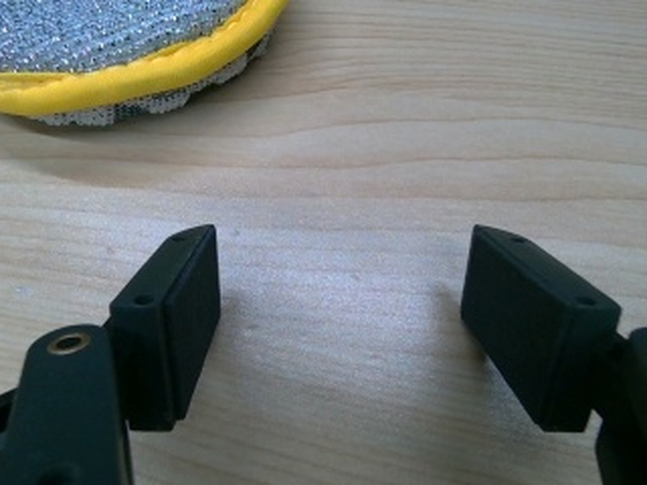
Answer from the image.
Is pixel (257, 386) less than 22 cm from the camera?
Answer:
yep
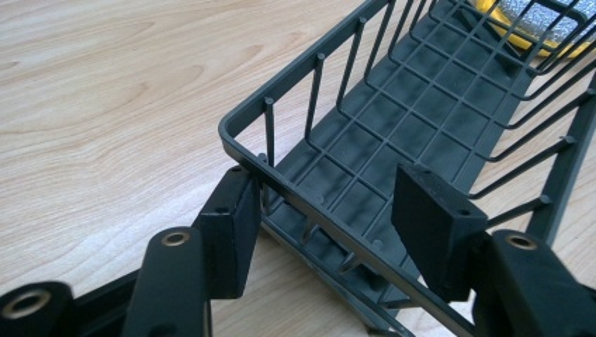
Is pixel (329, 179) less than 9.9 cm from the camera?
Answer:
nope
